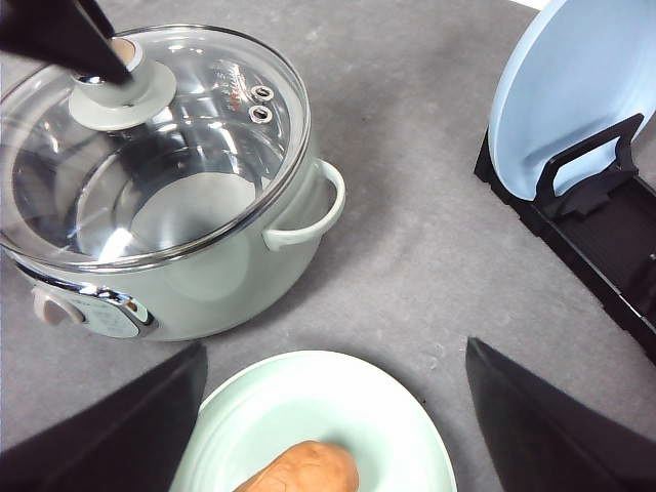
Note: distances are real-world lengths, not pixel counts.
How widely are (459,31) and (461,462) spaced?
0.513m

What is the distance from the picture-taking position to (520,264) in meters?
0.420

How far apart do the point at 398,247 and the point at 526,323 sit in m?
0.128

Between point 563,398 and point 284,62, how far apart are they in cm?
32.7

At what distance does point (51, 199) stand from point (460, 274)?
353 millimetres

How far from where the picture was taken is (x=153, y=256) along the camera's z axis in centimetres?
28.2

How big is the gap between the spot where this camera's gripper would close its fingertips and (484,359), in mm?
37

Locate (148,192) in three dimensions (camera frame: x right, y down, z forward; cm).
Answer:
(-18.3, -5.1, 45.2)

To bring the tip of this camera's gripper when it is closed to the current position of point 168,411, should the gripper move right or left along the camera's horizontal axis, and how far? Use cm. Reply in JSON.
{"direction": "left", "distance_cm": 3.7}

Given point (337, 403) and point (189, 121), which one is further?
point (189, 121)

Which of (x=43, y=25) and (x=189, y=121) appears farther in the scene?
(x=189, y=121)

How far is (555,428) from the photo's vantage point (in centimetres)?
8.1

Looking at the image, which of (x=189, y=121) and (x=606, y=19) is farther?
(x=189, y=121)

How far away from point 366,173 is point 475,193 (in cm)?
11.2

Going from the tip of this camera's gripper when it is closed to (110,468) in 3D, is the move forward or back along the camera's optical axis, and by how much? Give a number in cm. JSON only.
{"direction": "back", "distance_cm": 4.4}

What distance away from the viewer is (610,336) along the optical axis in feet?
1.254

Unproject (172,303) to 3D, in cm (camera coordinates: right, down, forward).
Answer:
(-11.2, 4.1, 31.7)

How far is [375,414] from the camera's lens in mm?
351

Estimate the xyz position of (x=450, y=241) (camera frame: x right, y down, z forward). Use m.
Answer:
(0.108, -0.003, 0.436)

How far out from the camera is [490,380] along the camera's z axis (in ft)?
0.342

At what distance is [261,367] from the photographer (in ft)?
1.158

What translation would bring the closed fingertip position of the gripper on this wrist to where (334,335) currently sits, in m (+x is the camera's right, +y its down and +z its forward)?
(-0.002, 0.048, 0.269)

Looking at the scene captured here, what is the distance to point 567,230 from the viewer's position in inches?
16.67

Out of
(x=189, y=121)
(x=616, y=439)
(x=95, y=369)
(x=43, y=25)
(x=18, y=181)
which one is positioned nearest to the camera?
(x=616, y=439)

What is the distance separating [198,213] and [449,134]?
0.279 metres

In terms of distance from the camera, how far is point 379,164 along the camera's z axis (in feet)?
1.607

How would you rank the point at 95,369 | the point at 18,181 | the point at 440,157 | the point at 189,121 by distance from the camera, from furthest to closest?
the point at 440,157 → the point at 189,121 → the point at 95,369 → the point at 18,181
